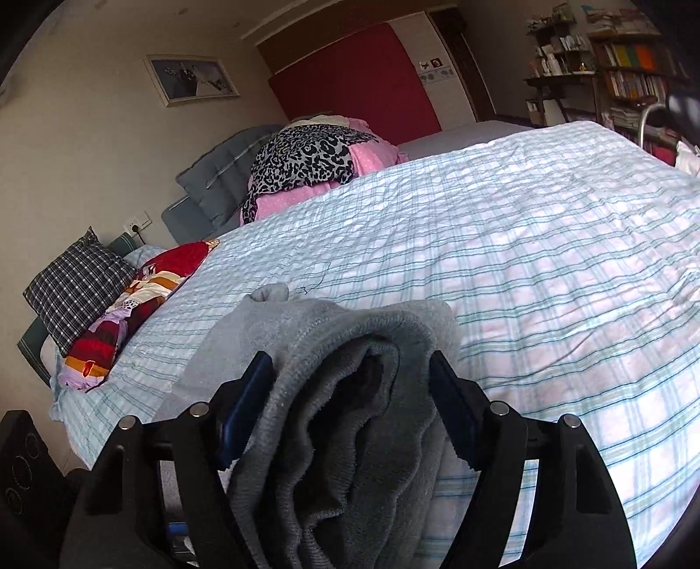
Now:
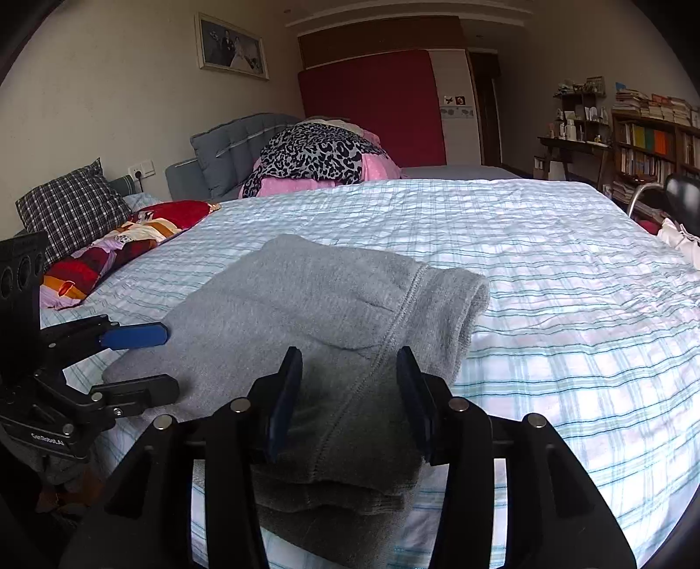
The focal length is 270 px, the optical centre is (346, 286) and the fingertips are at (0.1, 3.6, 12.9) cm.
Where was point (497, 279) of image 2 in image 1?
[513, 286]
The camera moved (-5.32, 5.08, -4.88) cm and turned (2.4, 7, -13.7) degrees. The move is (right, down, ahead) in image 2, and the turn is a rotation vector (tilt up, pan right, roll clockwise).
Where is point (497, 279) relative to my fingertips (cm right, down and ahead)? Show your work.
Match in image 1: (513, 286)
Lens distortion: too large to triangulate
Depth by eye ≈ 28.1 cm
Right of the camera ≈ 17.6 cm
Down from the camera ≈ -0.9 cm
Offset = (right, down, depth) - fingertips = (17.6, -0.9, 28.1) - (0.1, 3.6, 12.9) = (17.5, -4.5, 15.2) cm
Is that point where the fingertips would close? no
